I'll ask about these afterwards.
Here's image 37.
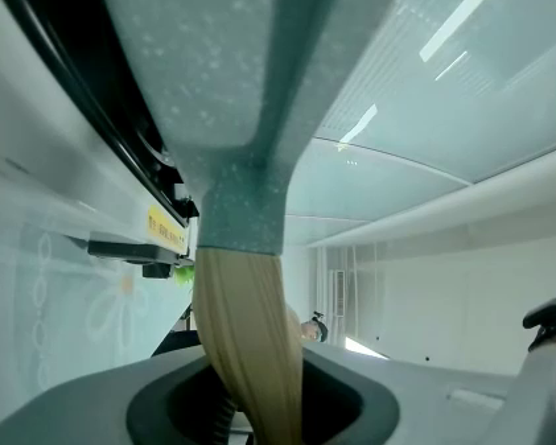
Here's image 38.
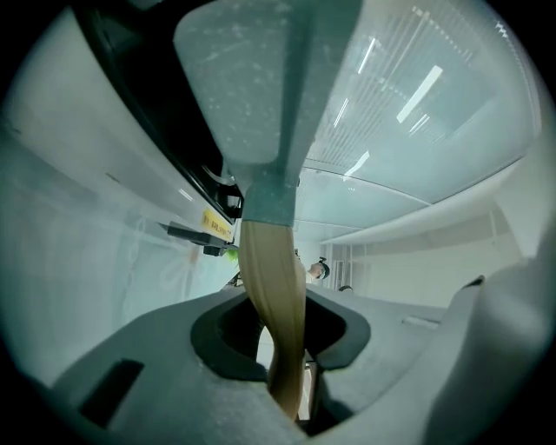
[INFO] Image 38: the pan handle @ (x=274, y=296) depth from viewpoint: 0.06 metres
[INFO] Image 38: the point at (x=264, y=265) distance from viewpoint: 0.07 metres
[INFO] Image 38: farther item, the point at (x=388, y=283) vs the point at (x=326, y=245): the point at (x=326, y=245)
